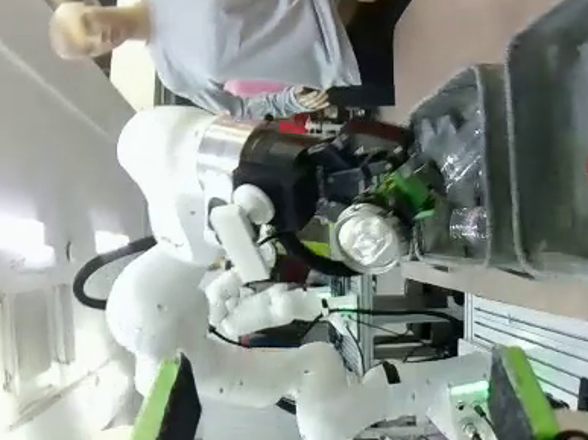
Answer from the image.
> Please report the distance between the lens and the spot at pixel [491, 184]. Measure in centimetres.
52.0 centimetres.
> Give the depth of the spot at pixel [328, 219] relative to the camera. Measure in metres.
0.488 metres.
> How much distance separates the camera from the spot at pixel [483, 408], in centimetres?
100.7 centimetres.
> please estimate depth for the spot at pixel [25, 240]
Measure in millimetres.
2954 millimetres.
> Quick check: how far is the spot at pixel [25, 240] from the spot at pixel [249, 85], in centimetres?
212.0 centimetres.
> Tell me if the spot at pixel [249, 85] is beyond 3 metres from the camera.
No.
